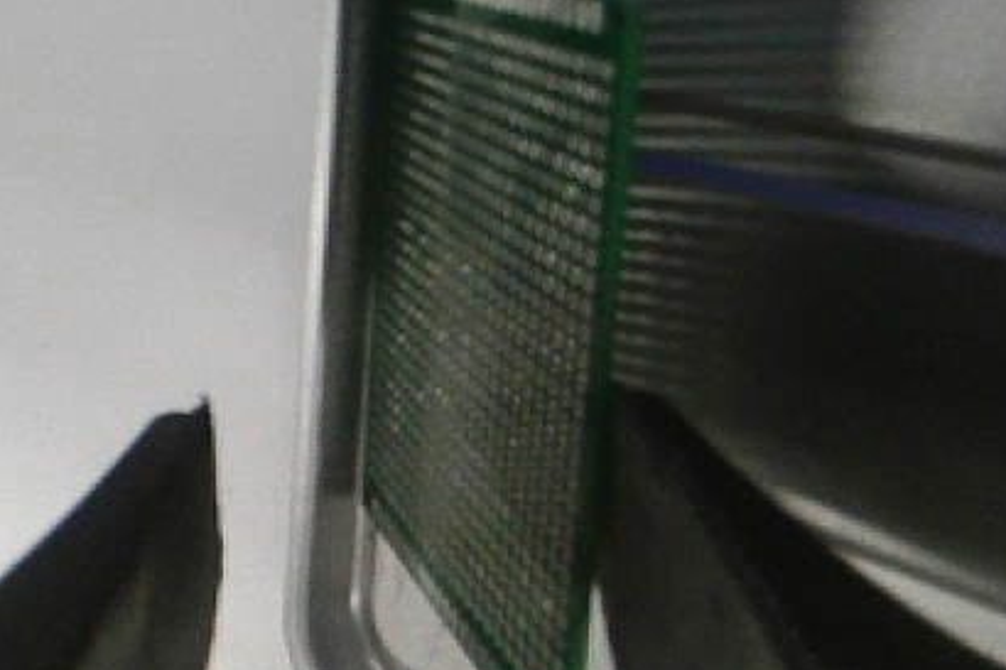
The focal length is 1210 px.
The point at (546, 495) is 26 mm above the table.
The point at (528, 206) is 25 mm above the table.
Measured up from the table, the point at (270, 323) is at 0 mm.
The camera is 126 mm above the table.
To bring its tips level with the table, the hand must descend 40 mm.
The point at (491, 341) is 19 mm above the table.
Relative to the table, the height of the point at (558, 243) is 28 mm.
